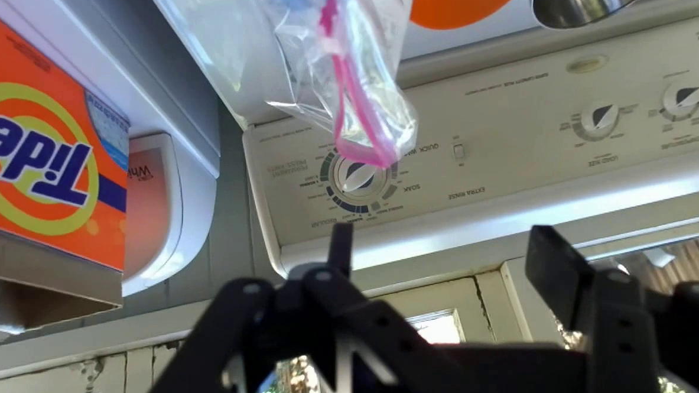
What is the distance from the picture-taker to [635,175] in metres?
0.503

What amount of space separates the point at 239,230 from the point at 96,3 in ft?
1.707

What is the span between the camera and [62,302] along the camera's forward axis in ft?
1.416

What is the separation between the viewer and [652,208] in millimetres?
710

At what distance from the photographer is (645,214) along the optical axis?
71.0 centimetres

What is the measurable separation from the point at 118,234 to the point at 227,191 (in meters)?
0.459

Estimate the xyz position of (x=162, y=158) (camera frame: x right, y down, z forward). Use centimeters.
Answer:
(-22.8, -4.6, 53.4)

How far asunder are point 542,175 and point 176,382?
0.515 metres

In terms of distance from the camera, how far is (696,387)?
0.110 m

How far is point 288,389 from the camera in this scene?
2.446 feet

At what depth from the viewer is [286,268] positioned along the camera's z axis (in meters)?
0.530

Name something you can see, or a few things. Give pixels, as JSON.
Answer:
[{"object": "pink strip", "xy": [364, 129]}]

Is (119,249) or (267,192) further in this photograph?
(267,192)

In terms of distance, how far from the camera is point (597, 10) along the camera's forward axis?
401 millimetres

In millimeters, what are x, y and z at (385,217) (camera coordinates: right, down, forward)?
(44, 26, 529)

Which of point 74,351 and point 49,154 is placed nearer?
point 49,154

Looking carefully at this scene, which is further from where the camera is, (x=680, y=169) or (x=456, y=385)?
(x=680, y=169)

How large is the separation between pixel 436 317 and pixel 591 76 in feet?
1.481
